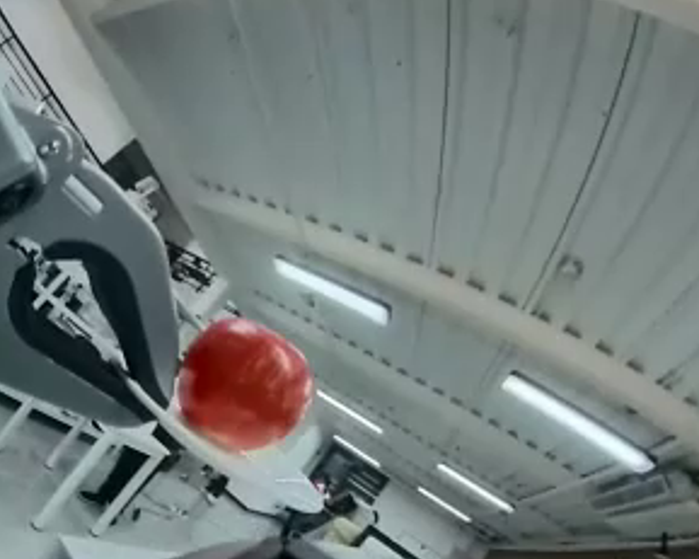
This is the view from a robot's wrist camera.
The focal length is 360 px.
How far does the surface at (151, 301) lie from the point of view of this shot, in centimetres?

About 14.9 centimetres.

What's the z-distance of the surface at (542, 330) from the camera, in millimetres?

2275 millimetres, roughly.

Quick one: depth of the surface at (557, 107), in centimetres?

The surface at (557, 107) sits about 144.1 centimetres away.

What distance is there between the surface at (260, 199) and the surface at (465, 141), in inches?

Roughly 76.7 inches in a straight line.

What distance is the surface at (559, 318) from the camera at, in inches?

About 87.0 inches.

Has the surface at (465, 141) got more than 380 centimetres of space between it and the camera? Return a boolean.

false

